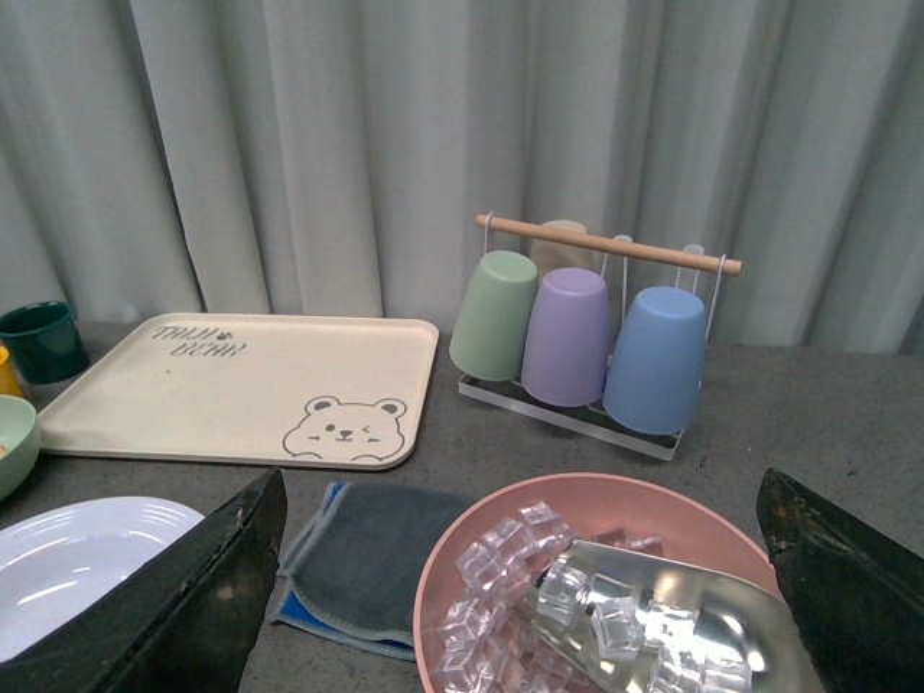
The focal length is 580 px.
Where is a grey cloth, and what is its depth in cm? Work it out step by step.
Pixel: (354, 563)
Endpoints: (335, 640), (395, 484)
Size in pixels = √((395 − 335)² + (640 − 484)²) = 167 px
Physical size ≈ 12.9 cm
Distance = focal length × physical size ÷ size in pixels = 580 × 12.9 ÷ 167 = 44.8 cm
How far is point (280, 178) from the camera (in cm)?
66.6
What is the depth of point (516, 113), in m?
0.609
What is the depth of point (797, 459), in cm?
53.0
